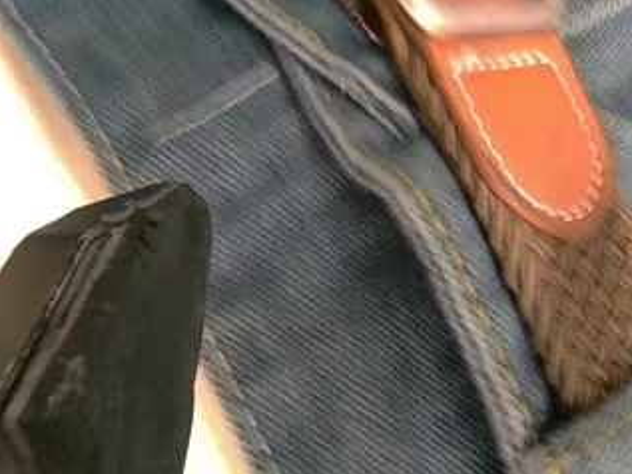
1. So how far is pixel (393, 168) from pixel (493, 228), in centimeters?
1.6 centimeters
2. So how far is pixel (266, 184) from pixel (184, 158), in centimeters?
1.3 centimeters
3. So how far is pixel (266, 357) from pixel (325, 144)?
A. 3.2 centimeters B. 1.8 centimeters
A. 3.2 centimeters
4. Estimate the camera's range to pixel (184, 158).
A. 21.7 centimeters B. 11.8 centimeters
B. 11.8 centimeters
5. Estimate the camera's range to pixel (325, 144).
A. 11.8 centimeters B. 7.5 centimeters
A. 11.8 centimeters
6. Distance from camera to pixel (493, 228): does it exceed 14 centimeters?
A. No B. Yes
A. No
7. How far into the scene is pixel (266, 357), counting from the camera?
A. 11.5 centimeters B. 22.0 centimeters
A. 11.5 centimeters
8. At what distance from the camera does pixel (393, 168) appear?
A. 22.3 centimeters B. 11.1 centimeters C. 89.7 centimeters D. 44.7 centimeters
B. 11.1 centimeters
